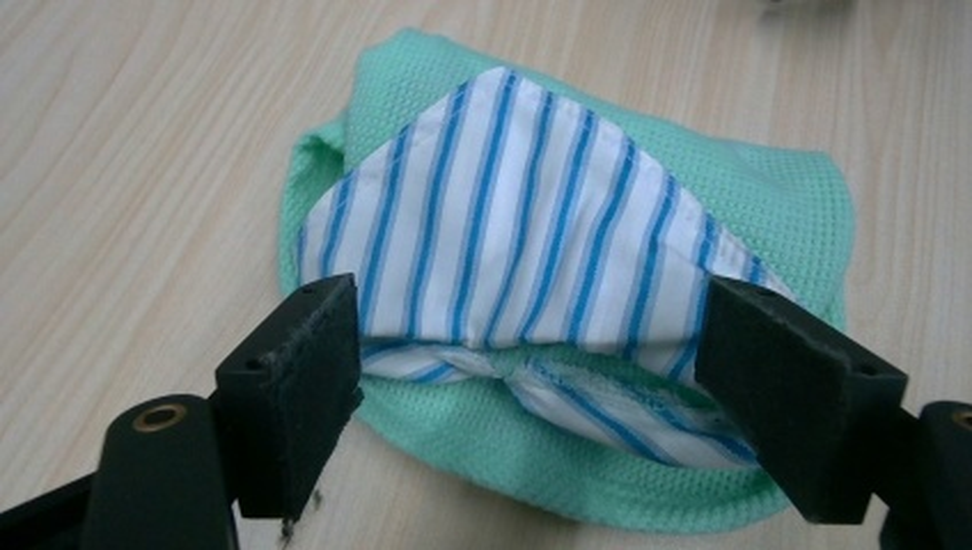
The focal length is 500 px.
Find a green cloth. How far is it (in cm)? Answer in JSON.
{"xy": [771, 191], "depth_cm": 14.2}
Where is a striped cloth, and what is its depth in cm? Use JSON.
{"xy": [521, 237], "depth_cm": 13.7}
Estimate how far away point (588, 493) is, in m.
0.137
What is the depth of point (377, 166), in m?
0.148
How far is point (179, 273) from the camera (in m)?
0.164
